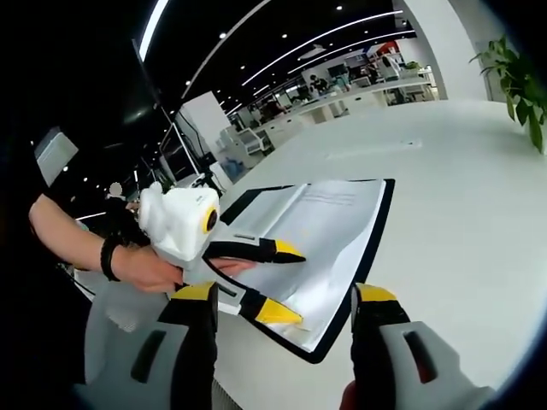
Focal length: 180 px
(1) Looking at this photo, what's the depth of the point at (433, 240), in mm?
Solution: Roughly 160 mm.
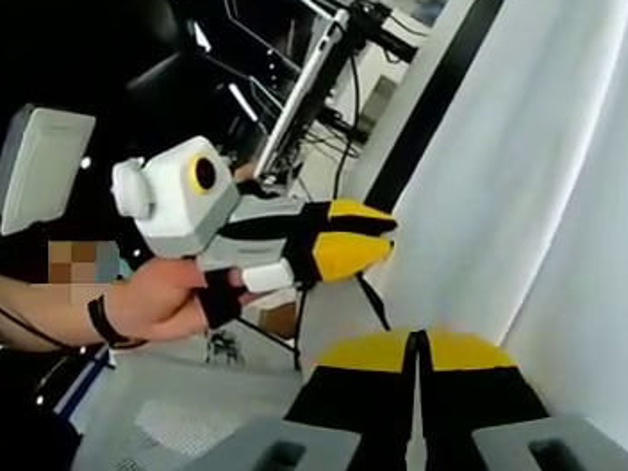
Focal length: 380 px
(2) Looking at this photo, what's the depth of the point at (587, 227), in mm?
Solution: Roughly 81 mm.
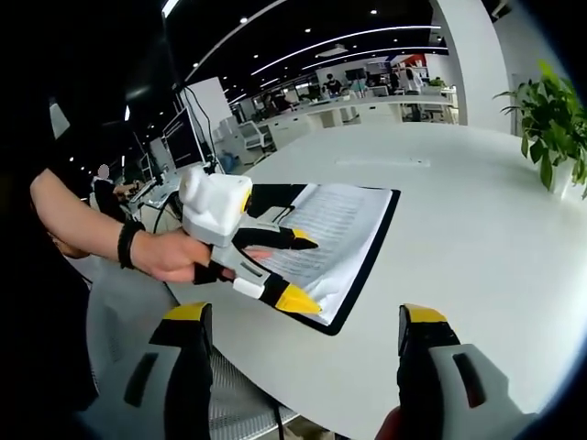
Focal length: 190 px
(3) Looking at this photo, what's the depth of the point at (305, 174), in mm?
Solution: Roughly 582 mm.
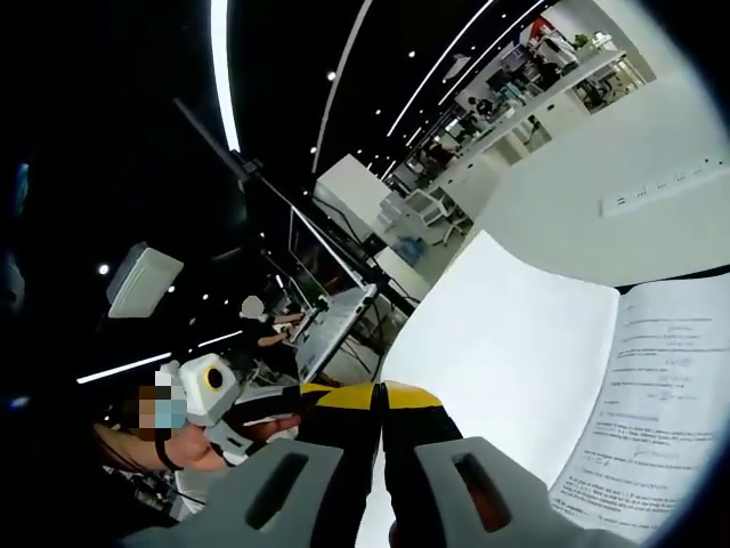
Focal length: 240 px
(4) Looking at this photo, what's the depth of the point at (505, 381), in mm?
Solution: Roughly 217 mm.
